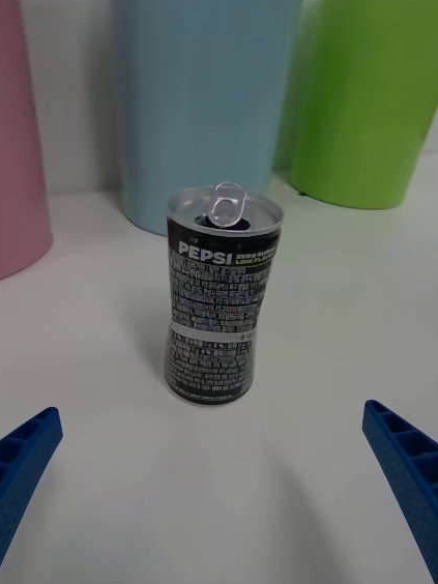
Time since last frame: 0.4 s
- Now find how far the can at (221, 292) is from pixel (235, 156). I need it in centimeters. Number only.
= 20.9
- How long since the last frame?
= 0.4 seconds
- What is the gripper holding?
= Nothing
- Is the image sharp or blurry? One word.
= Blurry
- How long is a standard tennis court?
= A standard tennis court is 23.77 metres (78 feet) long.
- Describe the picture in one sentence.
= An opened, slightly crushed black Pepsi can stands on a white surface between two blue gripper fingers, with pink, light blue and green containers behind it.
